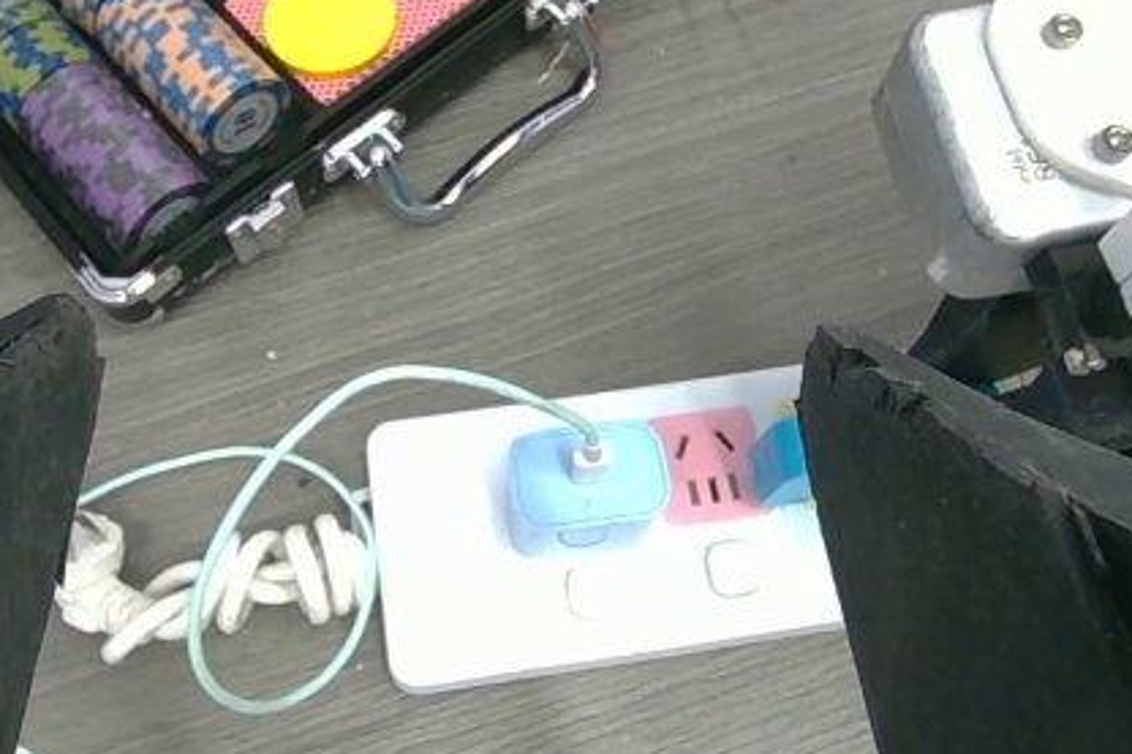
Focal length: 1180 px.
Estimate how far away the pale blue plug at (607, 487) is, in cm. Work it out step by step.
Real size ~ 4.3 cm
Endpoints: (508, 496), (668, 483)
Size in the image = sqrt((668 - 508)**2 + (496 - 483)**2) = 161 px
Distance from the camera = focal length * real size / size in the image = 1180 * 4.3 / 161 = 31.5 cm
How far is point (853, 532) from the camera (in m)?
0.128
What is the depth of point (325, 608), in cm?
34.3
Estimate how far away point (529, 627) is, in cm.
33.6
